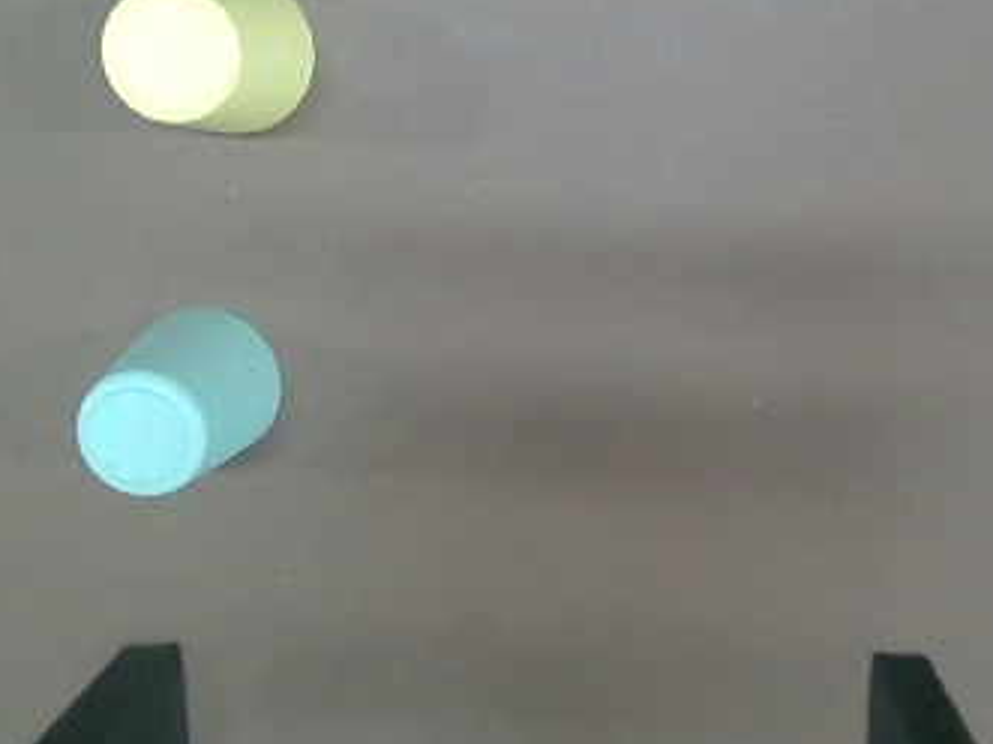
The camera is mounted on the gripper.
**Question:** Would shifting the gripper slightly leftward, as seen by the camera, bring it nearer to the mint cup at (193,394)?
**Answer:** Yes.

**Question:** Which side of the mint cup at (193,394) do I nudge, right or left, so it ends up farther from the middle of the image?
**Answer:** Right.

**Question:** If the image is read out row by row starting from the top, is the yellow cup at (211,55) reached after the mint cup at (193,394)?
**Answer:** No.

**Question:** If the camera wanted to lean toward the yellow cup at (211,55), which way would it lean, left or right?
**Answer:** Left.

